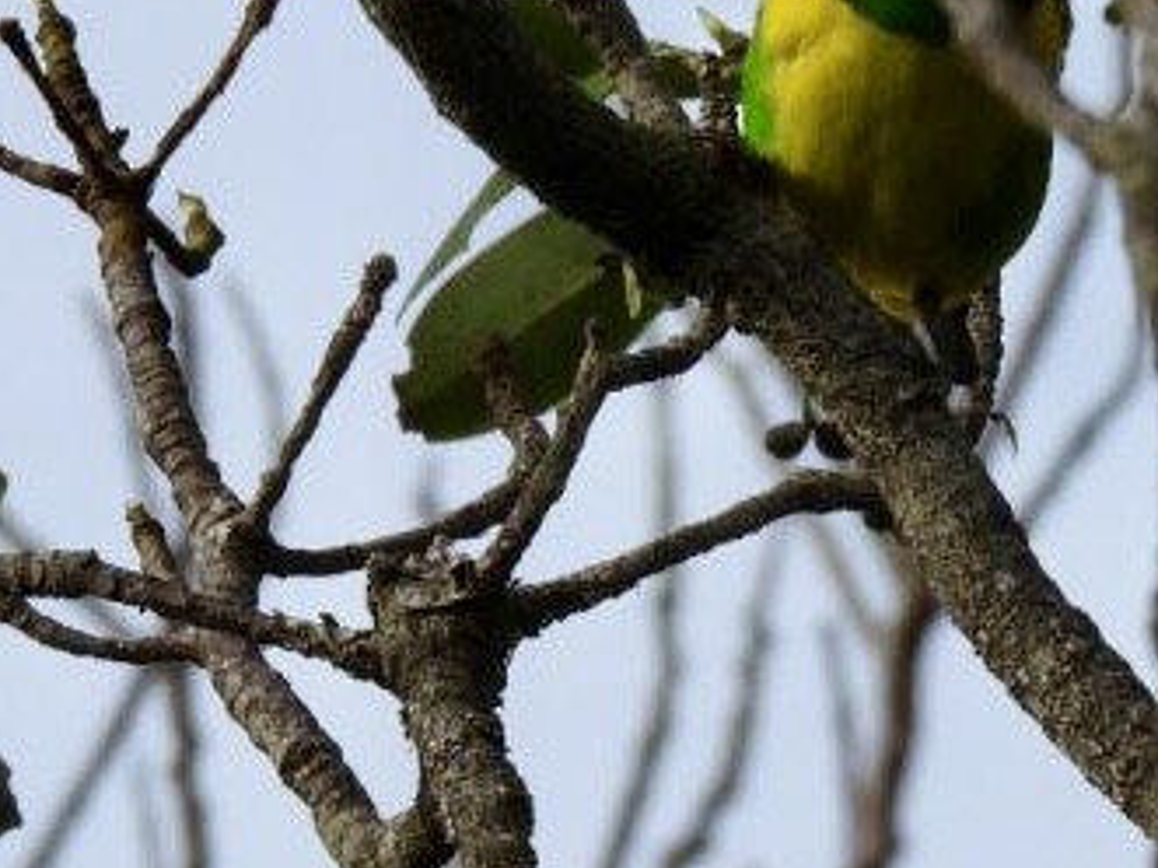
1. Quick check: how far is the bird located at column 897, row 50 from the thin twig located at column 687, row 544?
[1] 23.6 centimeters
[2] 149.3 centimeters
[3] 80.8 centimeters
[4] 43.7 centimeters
1
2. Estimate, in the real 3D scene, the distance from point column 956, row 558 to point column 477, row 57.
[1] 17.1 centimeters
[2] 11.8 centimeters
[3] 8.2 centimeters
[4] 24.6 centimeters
3
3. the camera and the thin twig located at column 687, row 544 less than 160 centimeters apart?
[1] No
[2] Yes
2
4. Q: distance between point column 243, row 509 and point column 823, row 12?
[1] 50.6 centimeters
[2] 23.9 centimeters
2
